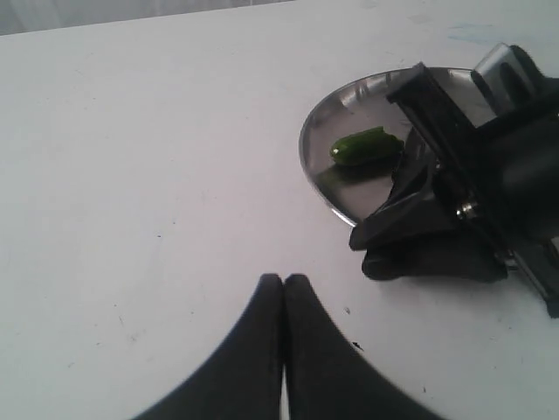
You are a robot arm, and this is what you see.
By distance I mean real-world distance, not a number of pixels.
The direct distance between the spot at pixel x=364, y=115 and the spot at pixel x=148, y=178 works out to 0.21 m.
The distance between the lens and the spot at pixel x=49, y=284 is 0.28 m.
Seen from the camera, the spot at pixel x=364, y=115 lies at a depth of 0.41 m.
Taking depth into account, the spot at pixel x=101, y=89 and the spot at pixel x=219, y=336 are 0.36 m apart.
In this image, the depth of the spot at pixel x=381, y=315 is roughly 0.25 m.
